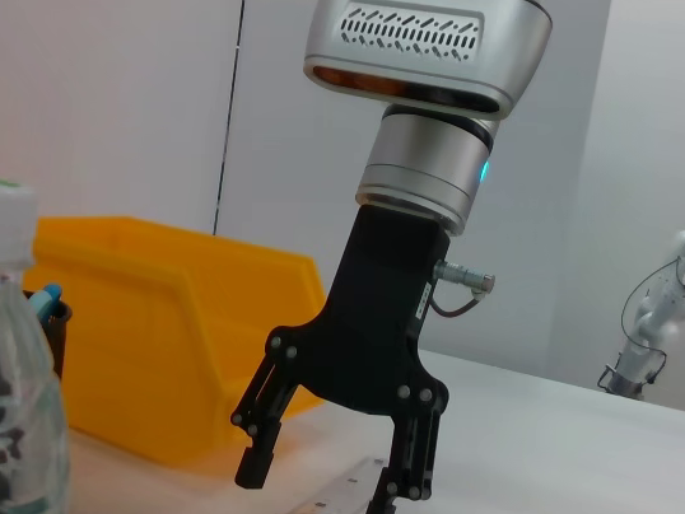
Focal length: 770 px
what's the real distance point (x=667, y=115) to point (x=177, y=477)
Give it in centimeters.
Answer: 243.5 centimeters
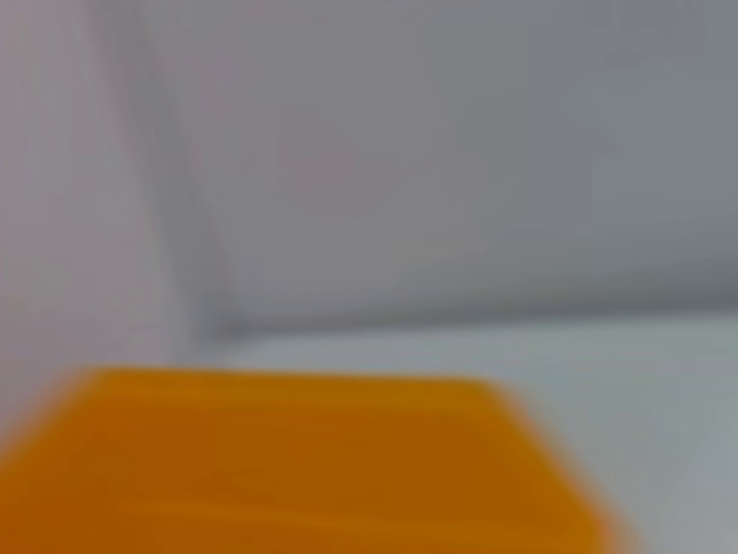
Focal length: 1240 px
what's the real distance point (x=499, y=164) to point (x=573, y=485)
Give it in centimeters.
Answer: 34.1 centimeters
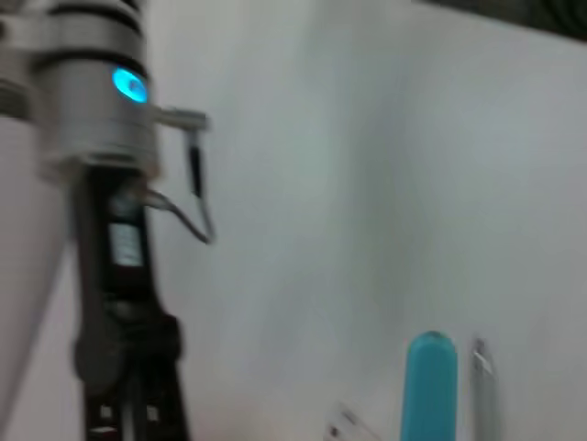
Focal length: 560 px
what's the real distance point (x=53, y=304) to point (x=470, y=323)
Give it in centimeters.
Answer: 39.8 centimeters
